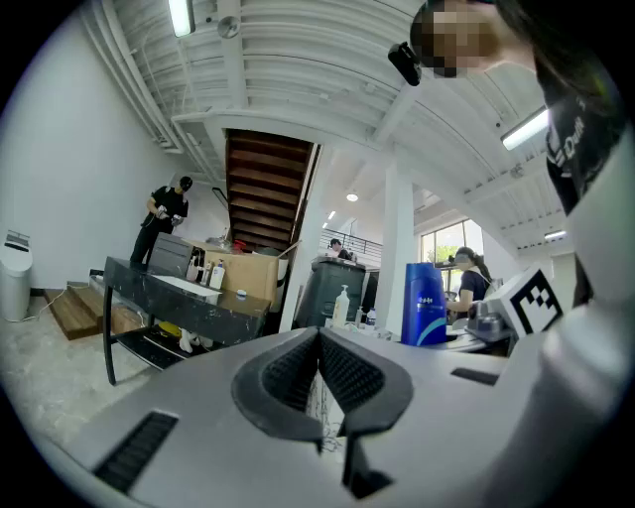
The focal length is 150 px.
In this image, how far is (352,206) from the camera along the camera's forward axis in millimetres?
3246

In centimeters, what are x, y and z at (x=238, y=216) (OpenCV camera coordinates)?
(-156.7, -73.8, 274.9)

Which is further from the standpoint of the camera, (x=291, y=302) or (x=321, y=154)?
(x=321, y=154)

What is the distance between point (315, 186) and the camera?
4.973 feet

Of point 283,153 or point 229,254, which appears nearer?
point 229,254

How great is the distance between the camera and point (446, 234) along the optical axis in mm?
3256

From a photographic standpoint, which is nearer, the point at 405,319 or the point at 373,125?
the point at 405,319

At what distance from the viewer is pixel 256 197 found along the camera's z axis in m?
2.511

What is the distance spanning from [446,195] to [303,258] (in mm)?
2456

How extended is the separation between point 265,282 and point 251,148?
2097mm

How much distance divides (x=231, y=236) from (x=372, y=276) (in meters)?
2.978

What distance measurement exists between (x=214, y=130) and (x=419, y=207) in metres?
4.246

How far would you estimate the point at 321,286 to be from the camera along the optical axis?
55.80 inches

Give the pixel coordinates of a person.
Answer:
(164, 219)

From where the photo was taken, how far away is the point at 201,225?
320.5 cm

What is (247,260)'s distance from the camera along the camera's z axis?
1012mm

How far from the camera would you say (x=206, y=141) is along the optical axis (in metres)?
1.852

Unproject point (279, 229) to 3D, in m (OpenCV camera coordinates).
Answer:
(-0.806, -0.512, 3.110)
